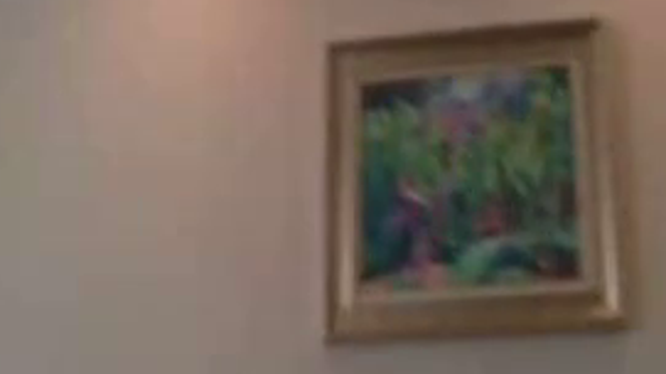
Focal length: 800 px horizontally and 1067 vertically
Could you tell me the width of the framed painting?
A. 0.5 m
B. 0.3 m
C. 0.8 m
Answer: C
